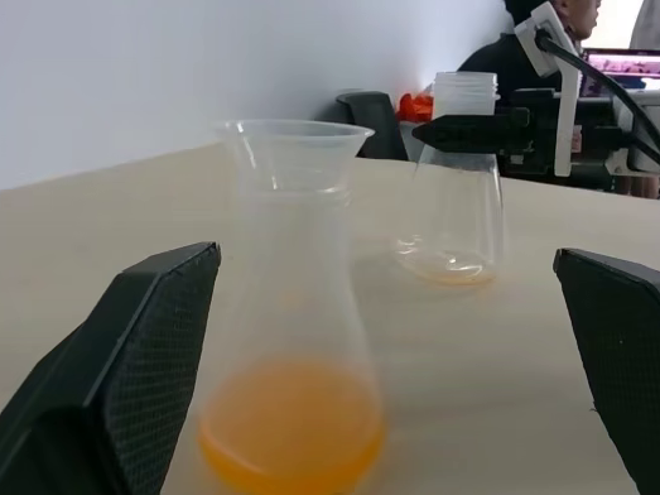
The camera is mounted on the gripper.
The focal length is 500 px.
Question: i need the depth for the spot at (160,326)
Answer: 2.8 inches

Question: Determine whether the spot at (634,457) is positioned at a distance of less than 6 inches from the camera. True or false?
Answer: True

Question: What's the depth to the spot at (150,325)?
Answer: 2.7 inches

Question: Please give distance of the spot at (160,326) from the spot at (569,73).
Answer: 12.0 inches

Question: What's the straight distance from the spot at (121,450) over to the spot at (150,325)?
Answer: 0.6 inches

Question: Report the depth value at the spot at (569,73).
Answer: 11.6 inches

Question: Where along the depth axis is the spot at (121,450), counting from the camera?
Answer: 2.5 inches

